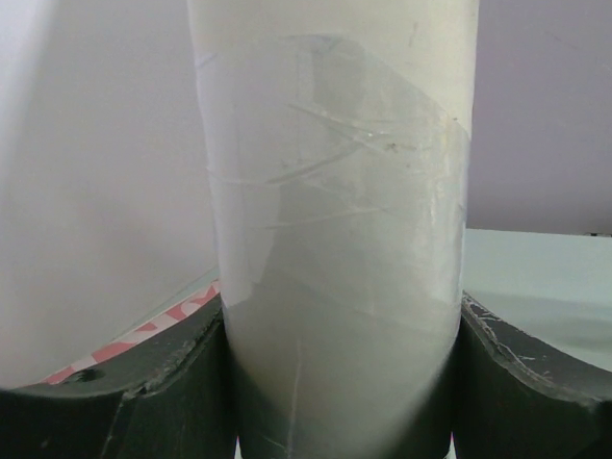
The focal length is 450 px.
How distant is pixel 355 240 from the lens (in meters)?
0.080

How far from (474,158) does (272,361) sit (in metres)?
0.786

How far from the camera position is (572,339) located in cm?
48.3

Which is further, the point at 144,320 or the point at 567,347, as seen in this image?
the point at 144,320

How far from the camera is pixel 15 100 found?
2.119ft

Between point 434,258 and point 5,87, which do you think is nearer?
point 434,258

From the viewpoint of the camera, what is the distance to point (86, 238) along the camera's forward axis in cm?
73.0

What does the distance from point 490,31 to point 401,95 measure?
73.3 centimetres

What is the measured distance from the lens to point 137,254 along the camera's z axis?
0.799m

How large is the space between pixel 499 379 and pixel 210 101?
0.075 metres

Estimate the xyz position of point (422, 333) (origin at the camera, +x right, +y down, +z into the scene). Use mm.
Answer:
(24, 21, 89)

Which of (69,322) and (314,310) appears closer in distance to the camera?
(314,310)

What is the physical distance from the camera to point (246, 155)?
8.2 cm

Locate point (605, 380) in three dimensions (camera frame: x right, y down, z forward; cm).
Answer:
(4.6, 2.3, 6.4)

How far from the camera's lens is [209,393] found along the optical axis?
3.84 inches

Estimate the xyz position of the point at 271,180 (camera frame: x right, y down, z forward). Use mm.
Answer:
(-6, -9, 80)

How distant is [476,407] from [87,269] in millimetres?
740

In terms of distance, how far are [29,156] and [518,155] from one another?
75.7 centimetres

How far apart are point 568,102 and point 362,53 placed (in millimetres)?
739

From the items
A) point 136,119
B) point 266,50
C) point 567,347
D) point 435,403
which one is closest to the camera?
point 266,50

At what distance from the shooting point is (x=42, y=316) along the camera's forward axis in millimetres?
687

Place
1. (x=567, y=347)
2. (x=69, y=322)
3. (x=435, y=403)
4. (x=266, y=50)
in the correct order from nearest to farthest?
(x=266, y=50) → (x=435, y=403) → (x=567, y=347) → (x=69, y=322)

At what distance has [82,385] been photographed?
0.226 feet
